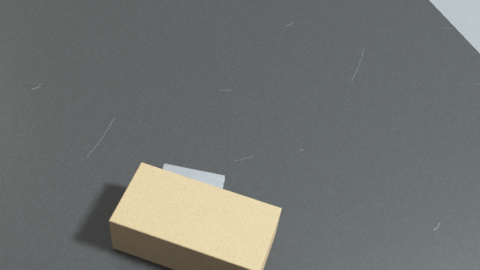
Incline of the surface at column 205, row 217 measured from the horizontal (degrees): 0 deg
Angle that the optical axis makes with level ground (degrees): 51 deg
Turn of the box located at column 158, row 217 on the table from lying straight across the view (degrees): 19 deg
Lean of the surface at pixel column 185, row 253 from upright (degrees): 0 deg
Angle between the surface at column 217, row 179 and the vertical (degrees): 90 deg
